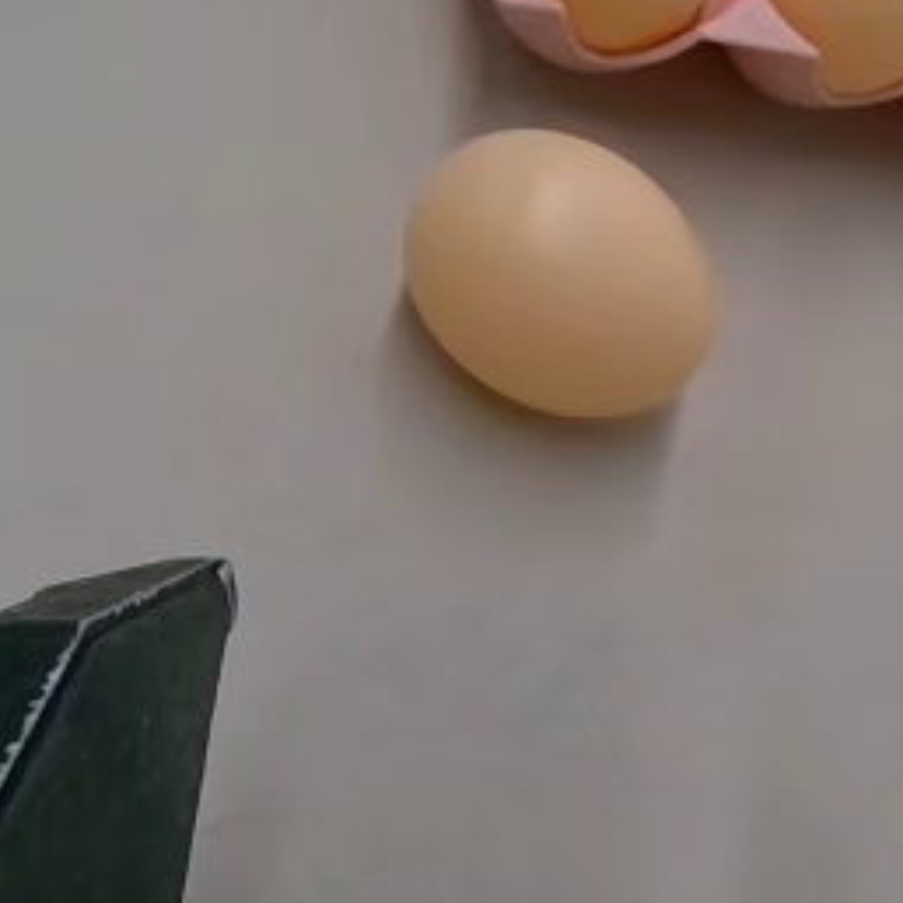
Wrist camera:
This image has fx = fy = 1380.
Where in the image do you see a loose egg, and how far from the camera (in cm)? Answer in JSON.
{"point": [561, 271], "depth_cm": 19}

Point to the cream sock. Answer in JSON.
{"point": null}

